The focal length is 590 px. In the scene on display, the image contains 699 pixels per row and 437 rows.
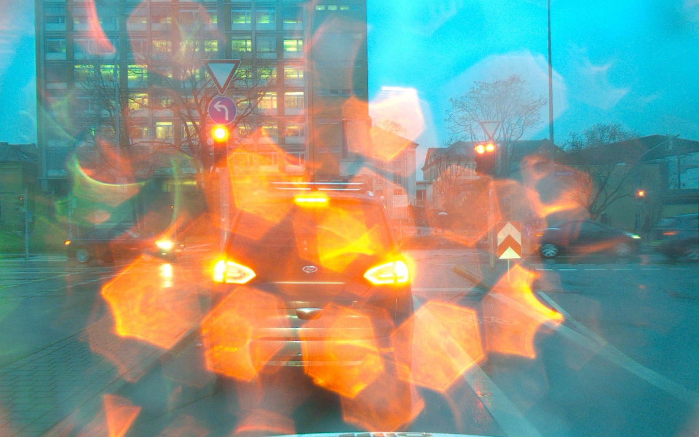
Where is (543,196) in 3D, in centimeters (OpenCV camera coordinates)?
(395, -36, 1235)

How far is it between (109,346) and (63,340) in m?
0.68

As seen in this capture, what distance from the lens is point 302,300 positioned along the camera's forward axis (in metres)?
4.69

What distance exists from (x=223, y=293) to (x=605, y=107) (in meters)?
9.75

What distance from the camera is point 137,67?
12.0m

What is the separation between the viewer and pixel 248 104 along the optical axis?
12654 mm

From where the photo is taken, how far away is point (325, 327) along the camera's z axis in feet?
15.2

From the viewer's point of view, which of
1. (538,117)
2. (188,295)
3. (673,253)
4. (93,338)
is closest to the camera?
(93,338)

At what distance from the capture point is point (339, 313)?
4.67m

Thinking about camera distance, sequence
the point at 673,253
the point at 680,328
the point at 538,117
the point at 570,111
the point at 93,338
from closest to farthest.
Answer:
1. the point at 93,338
2. the point at 680,328
3. the point at 570,111
4. the point at 538,117
5. the point at 673,253

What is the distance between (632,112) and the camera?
11650 millimetres

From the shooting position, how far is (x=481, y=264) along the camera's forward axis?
1255cm

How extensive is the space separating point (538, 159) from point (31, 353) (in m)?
12.5

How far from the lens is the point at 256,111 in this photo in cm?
1265

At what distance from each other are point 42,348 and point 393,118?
10850mm

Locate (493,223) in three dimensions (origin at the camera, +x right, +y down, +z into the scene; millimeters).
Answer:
(2949, 178, 12532)

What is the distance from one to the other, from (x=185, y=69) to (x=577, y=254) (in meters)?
8.93

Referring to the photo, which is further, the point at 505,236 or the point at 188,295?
the point at 505,236

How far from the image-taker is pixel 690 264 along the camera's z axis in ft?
53.2

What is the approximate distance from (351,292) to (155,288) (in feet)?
28.6

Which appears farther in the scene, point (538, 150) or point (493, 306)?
point (538, 150)

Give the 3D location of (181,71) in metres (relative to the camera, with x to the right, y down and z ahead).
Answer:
(-3.62, -2.85, 12.24)
